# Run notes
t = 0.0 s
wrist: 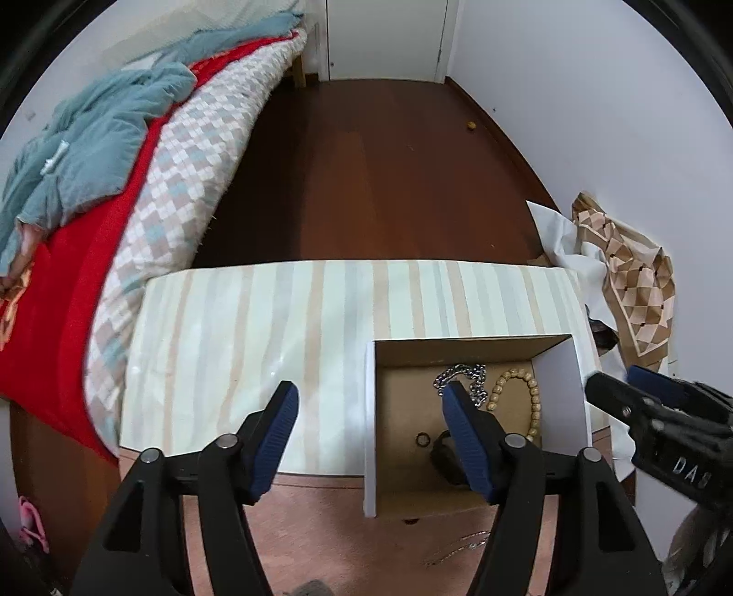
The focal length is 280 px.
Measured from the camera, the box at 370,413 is 0.169m away.
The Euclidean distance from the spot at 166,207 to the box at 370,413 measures 0.404m.
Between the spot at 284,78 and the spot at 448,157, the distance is 1.390m.
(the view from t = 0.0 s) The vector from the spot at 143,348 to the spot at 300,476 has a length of 0.225m.
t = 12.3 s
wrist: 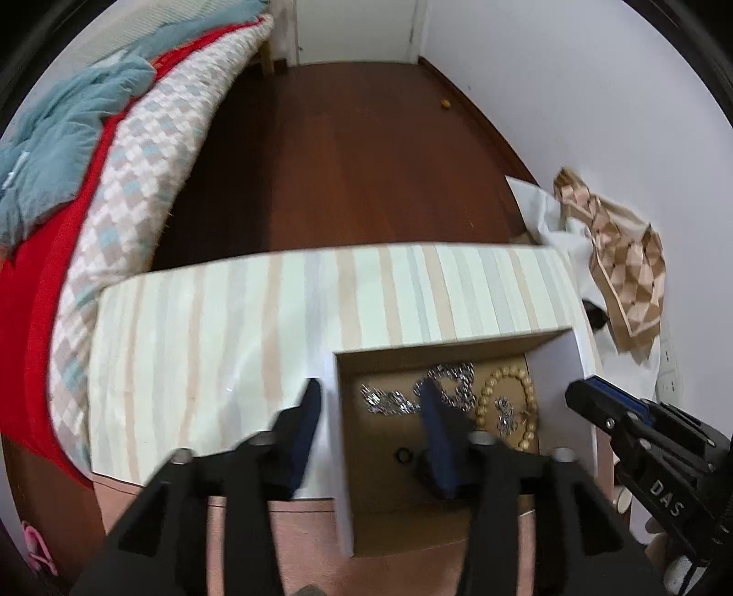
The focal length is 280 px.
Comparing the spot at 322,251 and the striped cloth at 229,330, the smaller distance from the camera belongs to the striped cloth at 229,330.
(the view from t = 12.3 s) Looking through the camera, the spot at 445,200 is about 0.894m away.
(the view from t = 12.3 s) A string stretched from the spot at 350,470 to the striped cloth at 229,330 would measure 0.152m.
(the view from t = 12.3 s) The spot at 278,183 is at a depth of 0.873m.
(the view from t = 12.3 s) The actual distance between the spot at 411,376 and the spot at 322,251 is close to 0.137m.
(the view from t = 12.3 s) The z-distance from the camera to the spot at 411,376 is 0.218m.
